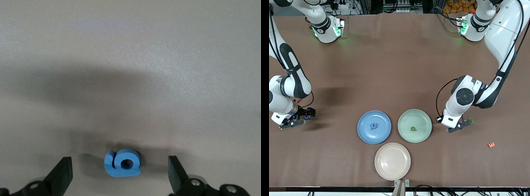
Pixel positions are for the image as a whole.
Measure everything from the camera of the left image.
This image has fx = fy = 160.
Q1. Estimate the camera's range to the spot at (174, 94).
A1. I'd say 14.8 centimeters.

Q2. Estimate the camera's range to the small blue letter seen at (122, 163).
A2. I'd say 15.5 centimeters.

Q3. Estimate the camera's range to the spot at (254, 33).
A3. I'd say 14.2 centimeters.

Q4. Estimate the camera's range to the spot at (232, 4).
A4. I'd say 13.9 centimeters.

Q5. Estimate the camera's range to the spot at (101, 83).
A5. I'd say 14.7 centimeters.

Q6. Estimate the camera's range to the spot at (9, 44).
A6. I'd say 14.1 centimeters.

